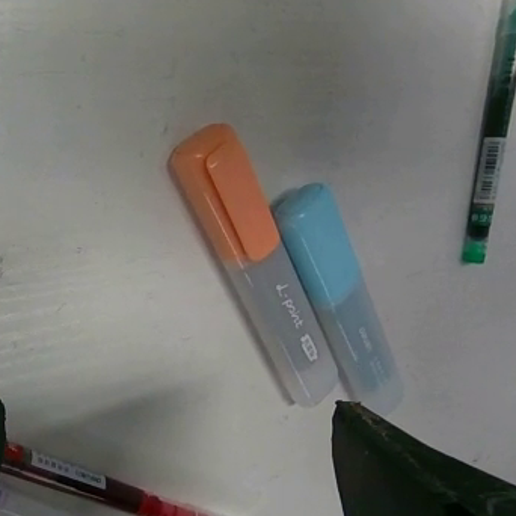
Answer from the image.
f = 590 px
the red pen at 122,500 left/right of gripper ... left
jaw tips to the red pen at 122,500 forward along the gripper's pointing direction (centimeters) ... 0.9
